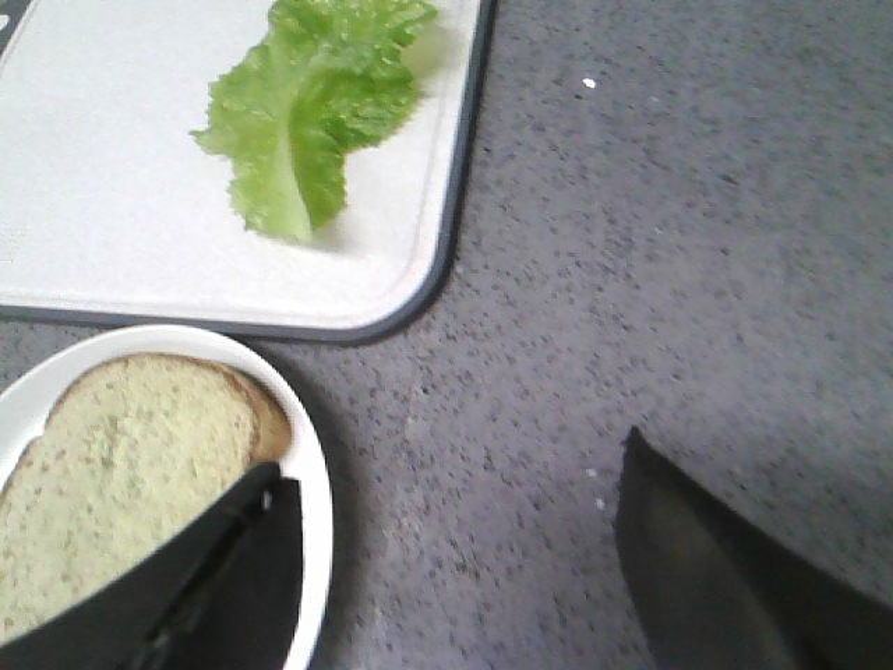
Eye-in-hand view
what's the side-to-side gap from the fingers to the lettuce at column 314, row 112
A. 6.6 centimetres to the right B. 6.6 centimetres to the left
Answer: B
